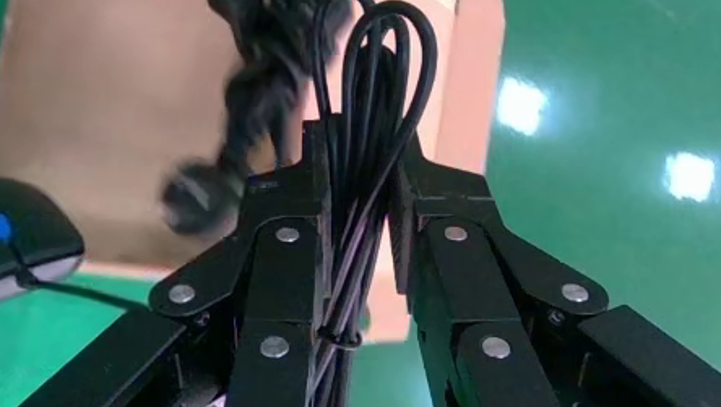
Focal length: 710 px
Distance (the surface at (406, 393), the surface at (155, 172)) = 28 cm
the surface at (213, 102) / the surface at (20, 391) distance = 21 cm
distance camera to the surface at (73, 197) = 42 cm
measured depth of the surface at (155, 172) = 45 cm
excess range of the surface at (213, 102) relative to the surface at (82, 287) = 6 cm
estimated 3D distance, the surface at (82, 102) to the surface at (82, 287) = 11 cm
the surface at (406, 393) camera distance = 59 cm
